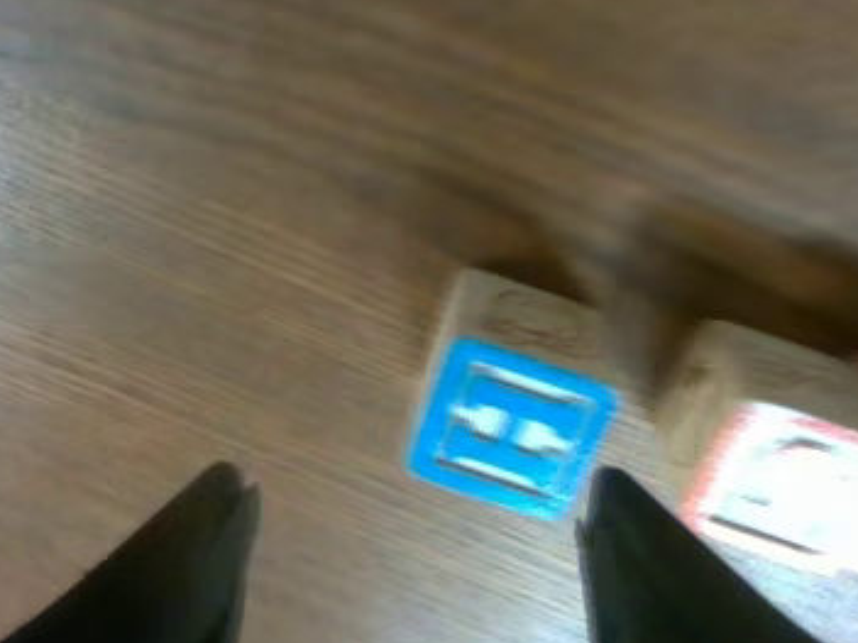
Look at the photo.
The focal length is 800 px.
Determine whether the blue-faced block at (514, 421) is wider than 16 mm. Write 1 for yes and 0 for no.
1

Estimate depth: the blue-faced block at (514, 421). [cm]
13.3 cm.

